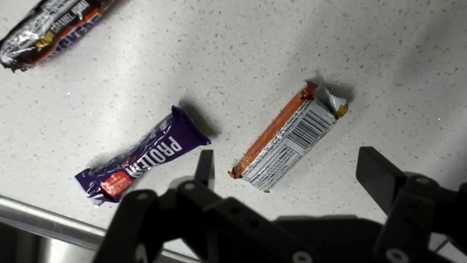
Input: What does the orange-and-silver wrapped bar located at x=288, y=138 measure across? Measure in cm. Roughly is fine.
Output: Around 4 centimetres
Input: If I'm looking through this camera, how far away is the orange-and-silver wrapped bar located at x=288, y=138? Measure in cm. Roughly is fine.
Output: Around 23 centimetres
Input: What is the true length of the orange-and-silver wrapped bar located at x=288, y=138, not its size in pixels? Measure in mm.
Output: Around 109 millimetres
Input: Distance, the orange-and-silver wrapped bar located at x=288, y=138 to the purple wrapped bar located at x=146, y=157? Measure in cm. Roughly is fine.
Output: Around 13 centimetres
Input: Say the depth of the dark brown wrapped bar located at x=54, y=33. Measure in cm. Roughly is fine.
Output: Around 20 centimetres
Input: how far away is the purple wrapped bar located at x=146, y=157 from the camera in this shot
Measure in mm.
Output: Around 242 millimetres
